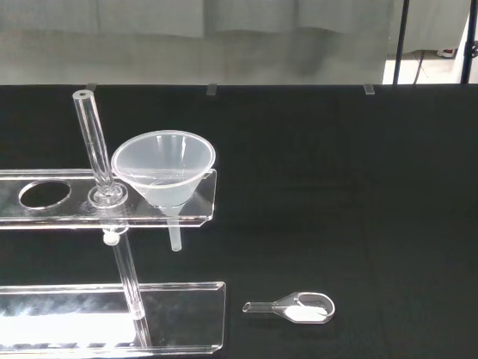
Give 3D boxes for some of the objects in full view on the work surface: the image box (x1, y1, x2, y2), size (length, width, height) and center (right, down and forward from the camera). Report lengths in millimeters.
clear plastic scoop: [242, 292, 335, 324]; [105, 27, 20]; [58, 150, 600] mm

